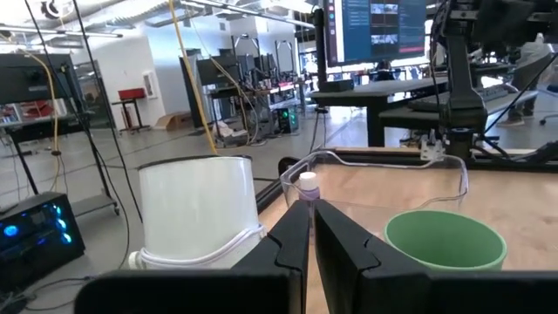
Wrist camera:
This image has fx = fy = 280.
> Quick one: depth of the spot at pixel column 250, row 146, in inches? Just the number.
172.8
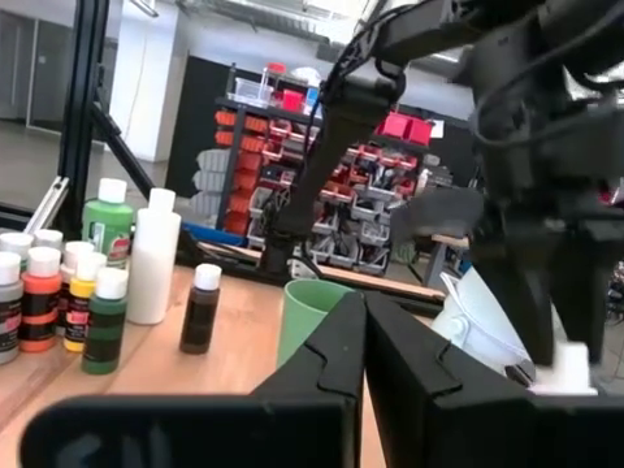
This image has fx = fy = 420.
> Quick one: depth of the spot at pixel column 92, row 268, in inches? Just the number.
16.5
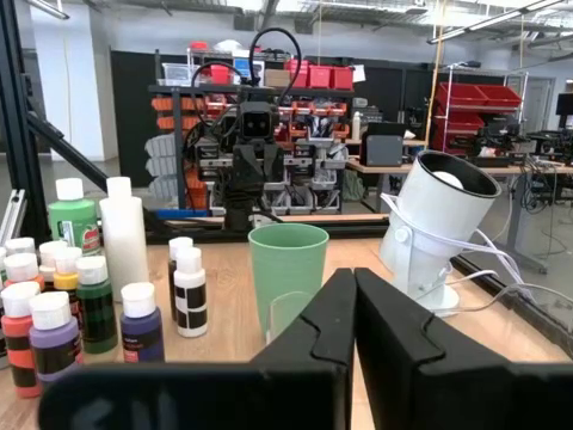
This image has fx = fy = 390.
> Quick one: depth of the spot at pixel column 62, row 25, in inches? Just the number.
159.9
